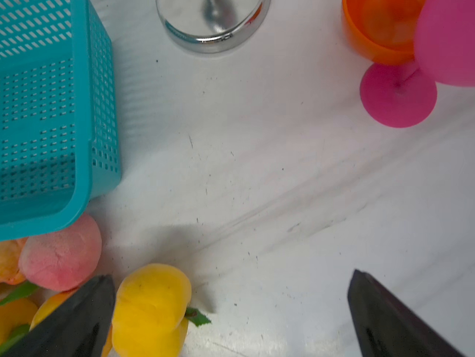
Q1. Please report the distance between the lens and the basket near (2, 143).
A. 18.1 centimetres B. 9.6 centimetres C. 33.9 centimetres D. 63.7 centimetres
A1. C.

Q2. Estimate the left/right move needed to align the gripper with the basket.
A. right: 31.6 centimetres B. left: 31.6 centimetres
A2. B.

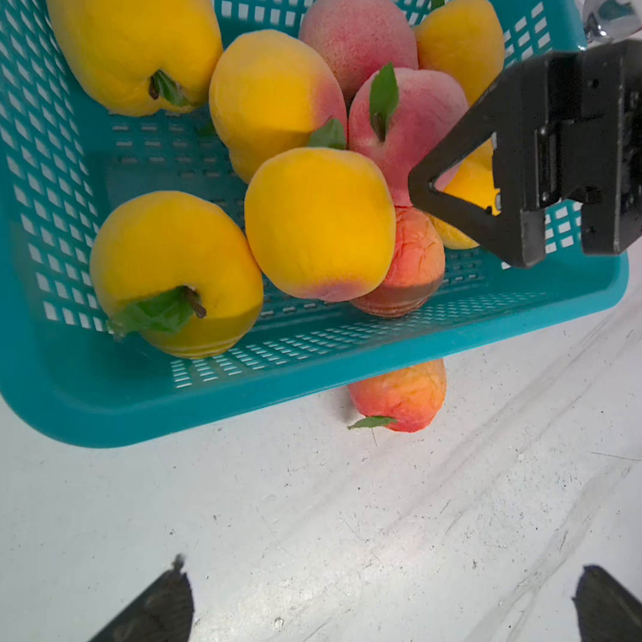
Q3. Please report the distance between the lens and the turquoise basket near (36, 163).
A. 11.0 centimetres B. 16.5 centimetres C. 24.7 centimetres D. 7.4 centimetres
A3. B.

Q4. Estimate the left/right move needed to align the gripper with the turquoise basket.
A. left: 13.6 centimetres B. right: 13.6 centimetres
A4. A.

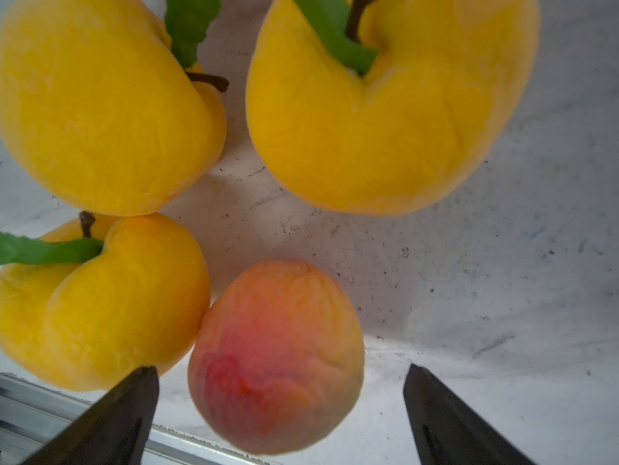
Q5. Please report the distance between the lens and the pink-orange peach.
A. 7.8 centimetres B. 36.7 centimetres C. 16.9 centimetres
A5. A.

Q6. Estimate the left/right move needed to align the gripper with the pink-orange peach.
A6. left: 0.2 centimetres

